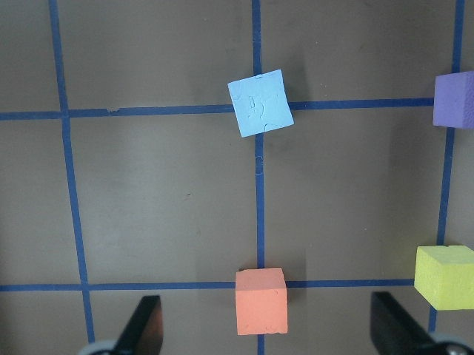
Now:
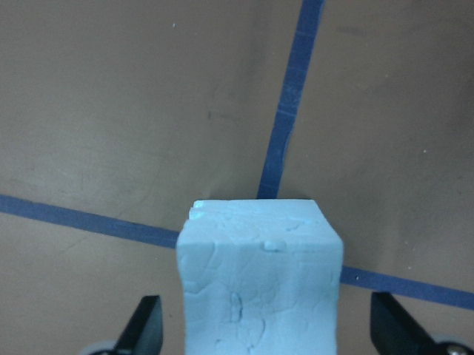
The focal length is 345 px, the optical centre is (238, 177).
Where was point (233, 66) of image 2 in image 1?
[231, 29]
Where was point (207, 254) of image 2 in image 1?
[238, 85]
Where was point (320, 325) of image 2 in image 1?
[281, 100]
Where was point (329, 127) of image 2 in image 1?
[275, 43]
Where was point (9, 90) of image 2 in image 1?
[146, 62]
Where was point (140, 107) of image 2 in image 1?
[199, 55]
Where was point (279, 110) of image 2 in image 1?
[253, 41]
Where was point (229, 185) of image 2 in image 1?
[241, 78]
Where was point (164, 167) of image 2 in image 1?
[213, 77]
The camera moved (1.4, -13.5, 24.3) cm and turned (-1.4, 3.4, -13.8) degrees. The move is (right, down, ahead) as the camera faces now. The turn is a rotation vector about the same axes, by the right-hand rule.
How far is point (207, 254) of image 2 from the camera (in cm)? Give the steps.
In image 1: (238, 85)
Lens distortion: small
With the camera's turn undone = (238, 85) rotated by (1.4, -3.4, 13.8) degrees = (241, 76)
Shift in y = 76 − 254 = -178 px
Pixels from centre = 76 − 177 = -101 px
Depth = (focal length × move down − pixels from centre × move ahead) ÷ shift = (345 × (-13.5) − (-101) × 24.3) ÷ (-178) = (-4657.5 − (-2454.3)) ÷ (-178) = -2203.2 ÷ (-178) = 12.4 cm
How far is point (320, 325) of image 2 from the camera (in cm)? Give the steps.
In image 1: (281, 100)
Lens distortion: small
With the camera's turn undone = (281, 100) rotated by (1.4, -3.4, 13.8) degrees = (279, 102)
Shift in y = 102 − 325 = -223 px
Pixels from centre = 102 − 177 = -75 px
Depth = (focal length × move down − pixels from centre × move ahead) ÷ shift = (345 × (-13.5) − (-75) × 24.3) ÷ (-223) = (-4657.5 − (-1822.5)) ÷ (-223) = -2835 ÷ (-223) = 12.7 cm
